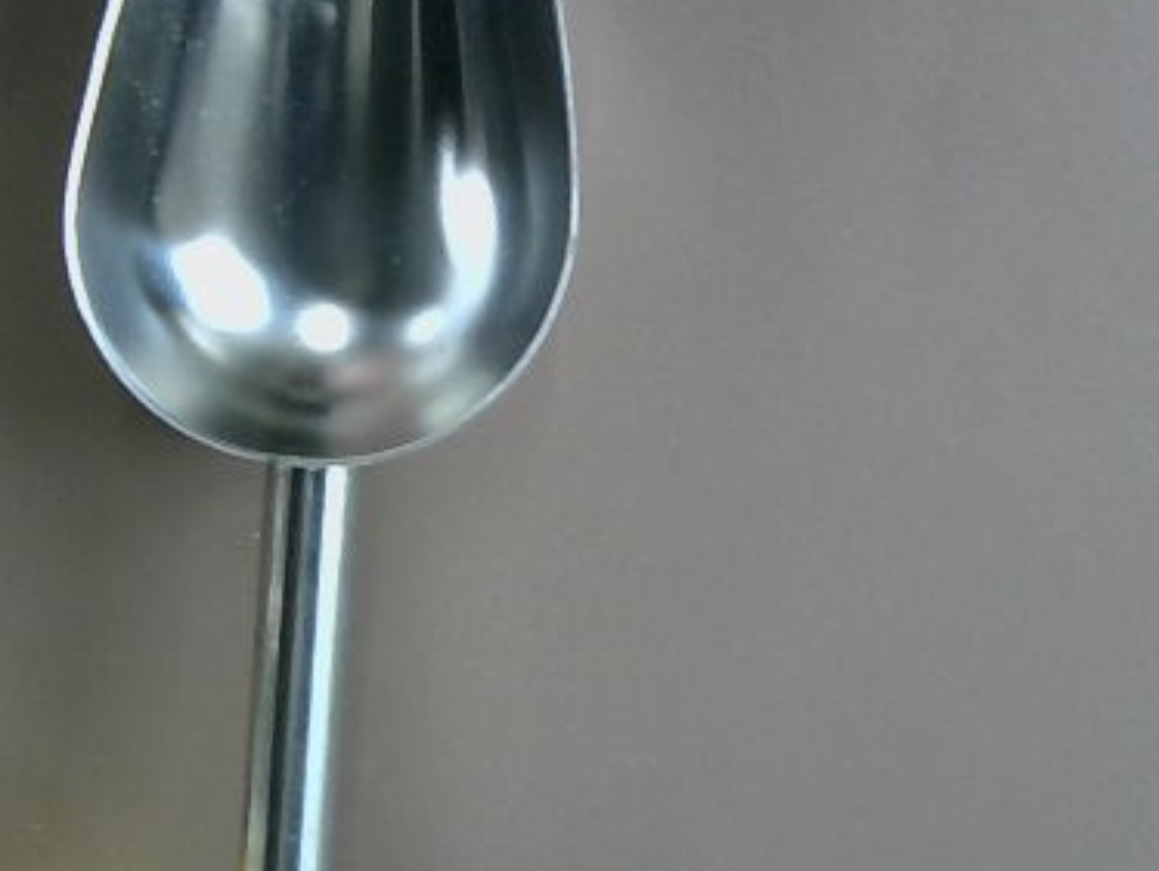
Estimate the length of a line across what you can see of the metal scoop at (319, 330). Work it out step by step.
Physical size: about 8.7 cm
Endpoints: (73, 281), (520, 370)
Size in the image = sqrt((520 - 73)^2 + (370 - 281)^2) = 456 px
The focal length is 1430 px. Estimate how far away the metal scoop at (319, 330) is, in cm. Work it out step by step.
Depth = focal length * physical size / size in the image = 1430 * 8.7 / 456 = 27.3 cm
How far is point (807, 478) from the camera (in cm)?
32.8
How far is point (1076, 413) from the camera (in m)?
0.32
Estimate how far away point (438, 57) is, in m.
0.29
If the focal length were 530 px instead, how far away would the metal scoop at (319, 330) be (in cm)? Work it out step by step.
Depth = focal length * physical size / size in the image = 530 * 8.7 / 456 = 10.1 cm
